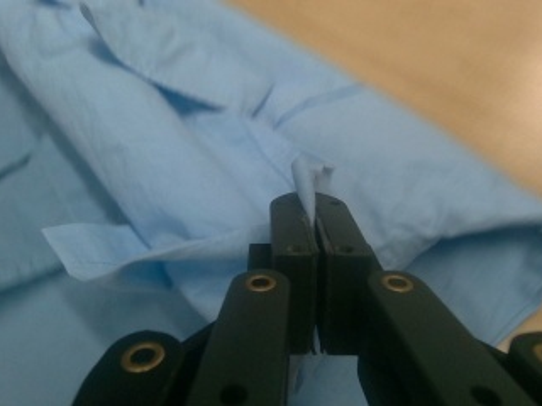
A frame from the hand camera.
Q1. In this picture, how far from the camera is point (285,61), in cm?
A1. 20.2 cm

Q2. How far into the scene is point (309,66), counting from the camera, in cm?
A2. 20.0 cm

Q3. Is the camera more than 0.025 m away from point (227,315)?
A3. yes

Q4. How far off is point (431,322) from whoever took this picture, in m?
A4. 0.060 m

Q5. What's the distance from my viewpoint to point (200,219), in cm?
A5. 13.9 cm

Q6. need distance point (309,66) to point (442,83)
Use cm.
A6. 7.4 cm

